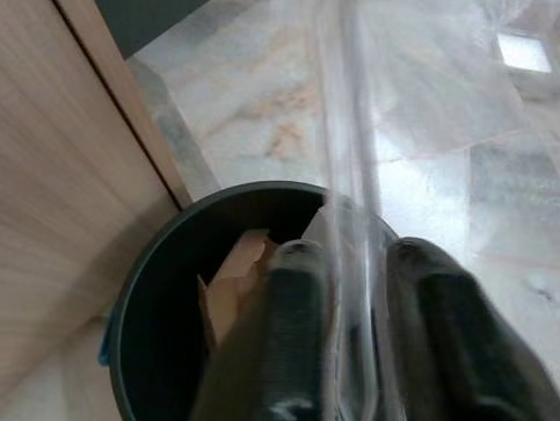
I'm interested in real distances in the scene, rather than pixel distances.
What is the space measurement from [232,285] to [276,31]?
0.544 meters

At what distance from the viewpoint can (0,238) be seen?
336mm

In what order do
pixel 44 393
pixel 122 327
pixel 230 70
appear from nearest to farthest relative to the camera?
pixel 122 327 → pixel 44 393 → pixel 230 70

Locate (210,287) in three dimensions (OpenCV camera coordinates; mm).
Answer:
(-72, 81, 507)

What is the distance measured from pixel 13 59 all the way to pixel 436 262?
23.9cm

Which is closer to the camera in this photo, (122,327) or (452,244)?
(122,327)

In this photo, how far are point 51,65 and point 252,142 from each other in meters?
0.547

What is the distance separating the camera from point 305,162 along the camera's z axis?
31.14 inches

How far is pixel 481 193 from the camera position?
0.751 meters

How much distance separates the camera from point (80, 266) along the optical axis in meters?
0.468

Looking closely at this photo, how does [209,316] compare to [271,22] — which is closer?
[209,316]

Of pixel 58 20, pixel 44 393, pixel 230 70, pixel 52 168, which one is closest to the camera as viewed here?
pixel 58 20

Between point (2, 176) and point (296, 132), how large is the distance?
56.0 centimetres

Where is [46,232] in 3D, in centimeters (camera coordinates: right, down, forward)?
(-17.8, 1.7, 37.8)

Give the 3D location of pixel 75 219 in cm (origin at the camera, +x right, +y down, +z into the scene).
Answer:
(-16.4, 0.8, 39.7)

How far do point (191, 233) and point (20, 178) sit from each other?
0.184 m

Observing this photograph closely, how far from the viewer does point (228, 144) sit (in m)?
0.796

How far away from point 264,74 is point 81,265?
0.500 meters

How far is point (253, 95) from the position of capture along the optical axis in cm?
82.7

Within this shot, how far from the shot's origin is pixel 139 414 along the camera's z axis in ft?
1.340

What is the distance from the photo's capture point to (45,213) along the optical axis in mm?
358

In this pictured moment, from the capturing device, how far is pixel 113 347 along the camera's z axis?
411 mm

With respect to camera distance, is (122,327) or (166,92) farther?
(166,92)
